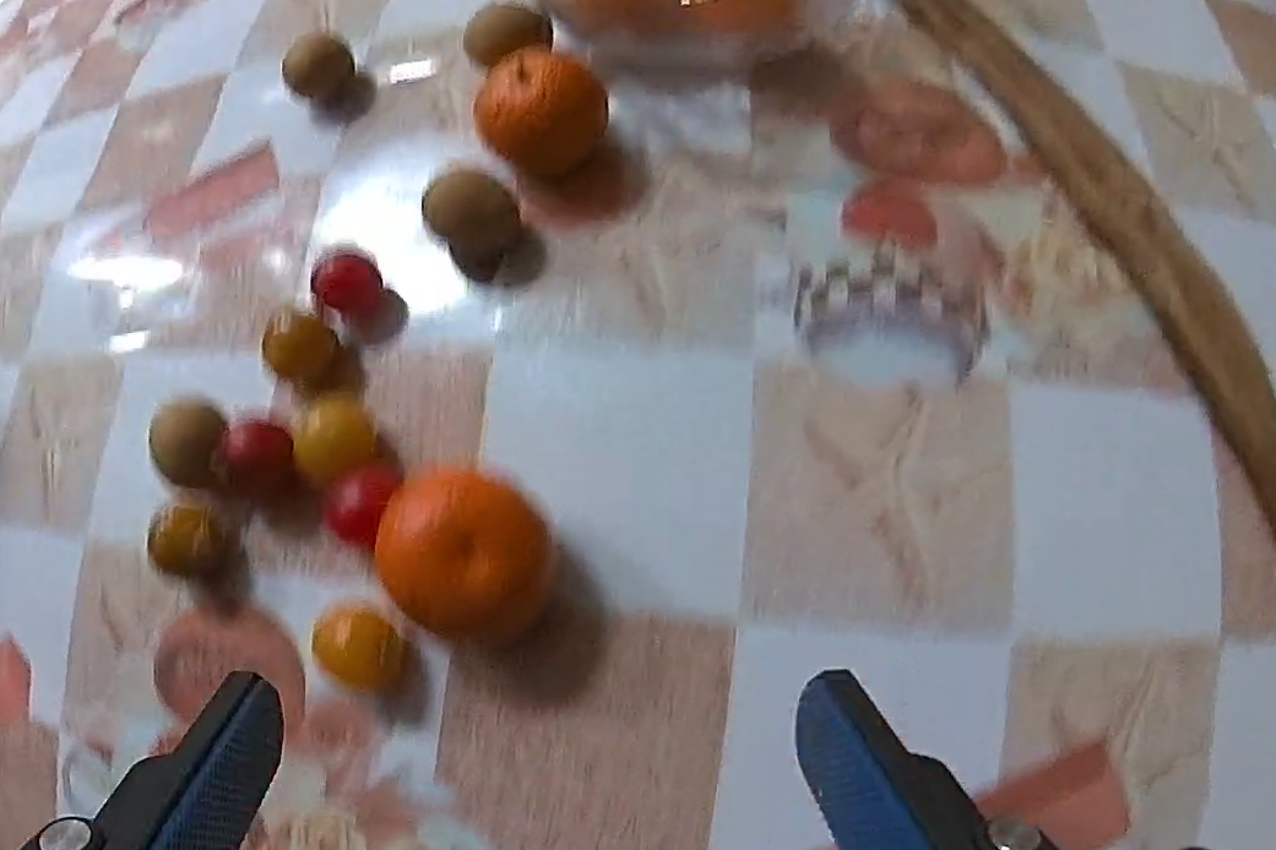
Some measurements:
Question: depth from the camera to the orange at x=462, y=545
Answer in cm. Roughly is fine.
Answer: 15 cm.

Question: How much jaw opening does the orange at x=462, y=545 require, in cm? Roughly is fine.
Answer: 4 cm.

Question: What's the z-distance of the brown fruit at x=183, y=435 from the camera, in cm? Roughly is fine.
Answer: 19 cm.

